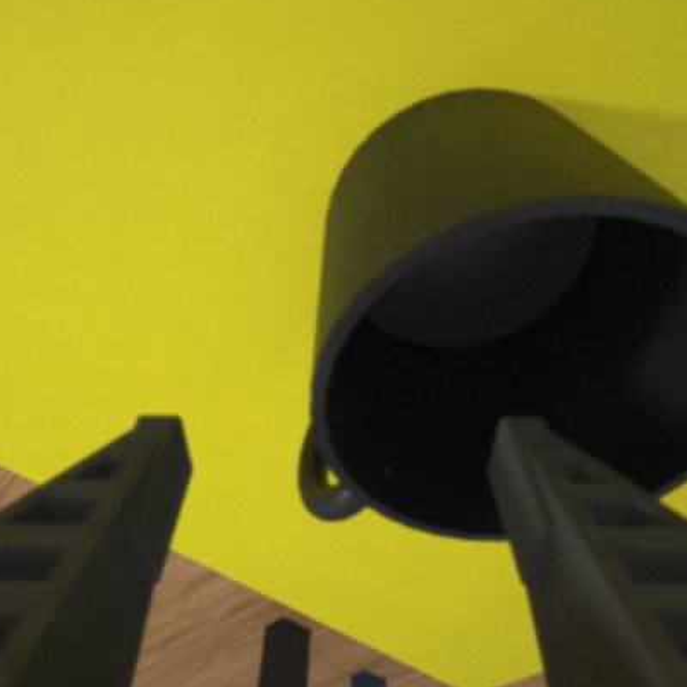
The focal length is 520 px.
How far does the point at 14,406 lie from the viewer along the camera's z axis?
21.3 centimetres

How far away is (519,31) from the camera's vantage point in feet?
0.441

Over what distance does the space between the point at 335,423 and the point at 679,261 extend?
0.272 feet

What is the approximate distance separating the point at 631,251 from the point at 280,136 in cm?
10.1

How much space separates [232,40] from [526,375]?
0.128 m

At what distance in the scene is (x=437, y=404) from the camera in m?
0.162

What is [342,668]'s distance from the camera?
1948 mm

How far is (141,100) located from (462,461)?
5.25 inches

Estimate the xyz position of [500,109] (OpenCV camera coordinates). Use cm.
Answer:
(3.6, -5.4, 12.1)

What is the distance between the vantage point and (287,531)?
261 mm

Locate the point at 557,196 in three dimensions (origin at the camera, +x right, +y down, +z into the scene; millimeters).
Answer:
(32, -22, 77)

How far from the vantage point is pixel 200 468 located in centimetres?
23.4

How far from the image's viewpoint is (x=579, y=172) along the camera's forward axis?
8.5 cm

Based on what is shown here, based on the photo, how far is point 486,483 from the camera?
0.138m
